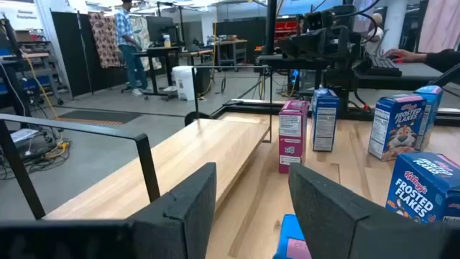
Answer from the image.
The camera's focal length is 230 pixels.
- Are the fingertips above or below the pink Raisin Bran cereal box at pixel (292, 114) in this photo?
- below
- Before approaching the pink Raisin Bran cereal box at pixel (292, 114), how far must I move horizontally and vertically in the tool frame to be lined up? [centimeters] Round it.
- right: 9 centimeters, down: 5 centimeters
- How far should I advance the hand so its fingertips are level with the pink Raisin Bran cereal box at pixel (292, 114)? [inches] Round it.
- 11 inches
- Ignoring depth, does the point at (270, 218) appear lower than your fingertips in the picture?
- yes
